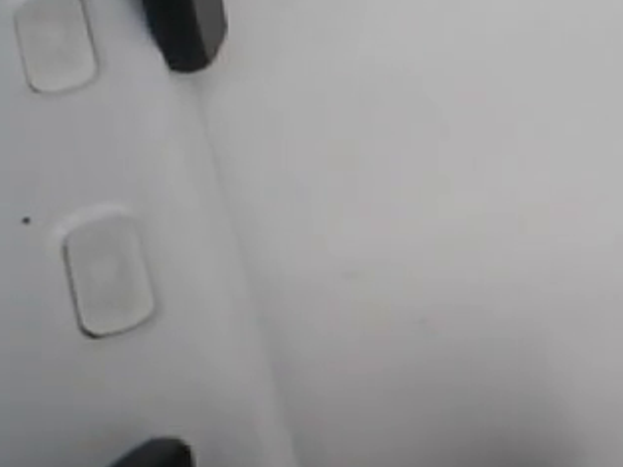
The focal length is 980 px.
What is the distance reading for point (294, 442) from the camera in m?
0.163

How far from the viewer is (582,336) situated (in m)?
0.160

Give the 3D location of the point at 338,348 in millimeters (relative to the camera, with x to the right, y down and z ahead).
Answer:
(5, 20, 167)

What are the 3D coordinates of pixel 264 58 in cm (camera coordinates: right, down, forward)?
(-0.9, -3.3, 19.0)

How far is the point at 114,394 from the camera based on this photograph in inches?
5.63

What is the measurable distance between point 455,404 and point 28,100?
3.30 inches

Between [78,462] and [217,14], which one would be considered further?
[217,14]

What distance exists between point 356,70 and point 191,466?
9.2 cm

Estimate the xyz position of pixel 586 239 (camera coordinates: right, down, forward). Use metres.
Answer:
(0.048, 0.001, 0.166)

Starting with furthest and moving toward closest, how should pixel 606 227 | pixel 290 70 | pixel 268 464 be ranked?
pixel 290 70
pixel 606 227
pixel 268 464

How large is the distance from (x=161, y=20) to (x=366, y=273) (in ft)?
0.173

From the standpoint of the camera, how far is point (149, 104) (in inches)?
6.31

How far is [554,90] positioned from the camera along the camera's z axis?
0.583 feet

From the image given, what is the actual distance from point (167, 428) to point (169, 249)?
0.027 meters

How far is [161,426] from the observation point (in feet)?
0.462

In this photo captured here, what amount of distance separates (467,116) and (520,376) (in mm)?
50

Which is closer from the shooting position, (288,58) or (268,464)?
(268,464)

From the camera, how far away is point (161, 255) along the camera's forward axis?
15.0 centimetres

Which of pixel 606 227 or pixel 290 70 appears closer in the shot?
pixel 606 227

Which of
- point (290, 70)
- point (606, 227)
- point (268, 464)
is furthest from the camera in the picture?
point (290, 70)

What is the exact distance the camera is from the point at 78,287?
150mm

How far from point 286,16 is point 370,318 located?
6.3cm

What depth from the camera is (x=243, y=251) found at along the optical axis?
177mm
